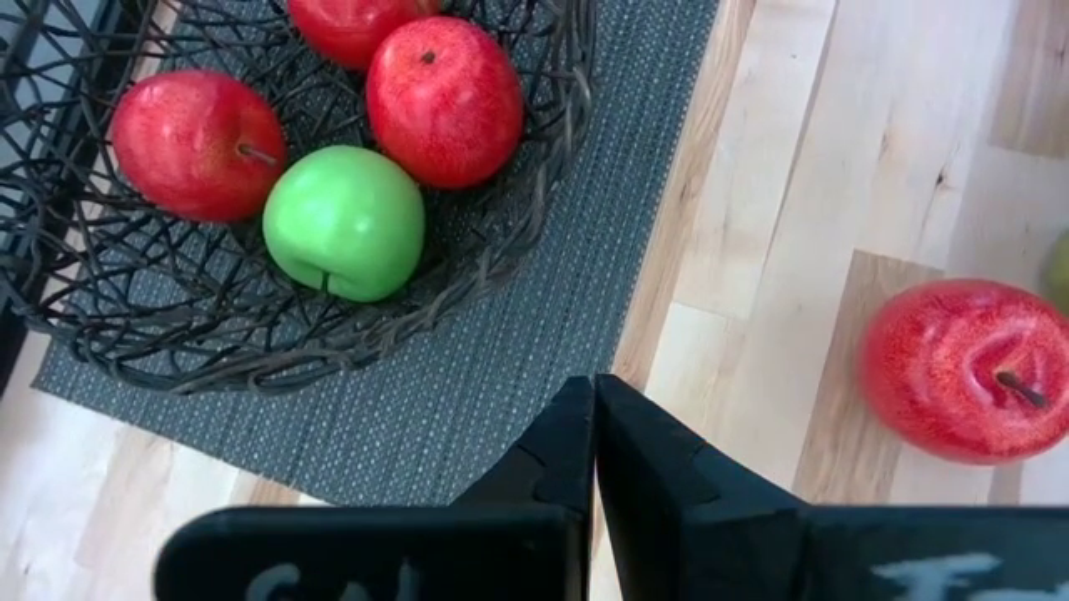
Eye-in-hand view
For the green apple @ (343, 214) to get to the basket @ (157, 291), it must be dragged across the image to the left.
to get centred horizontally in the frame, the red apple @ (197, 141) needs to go right.
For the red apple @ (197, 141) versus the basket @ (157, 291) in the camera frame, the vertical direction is up.
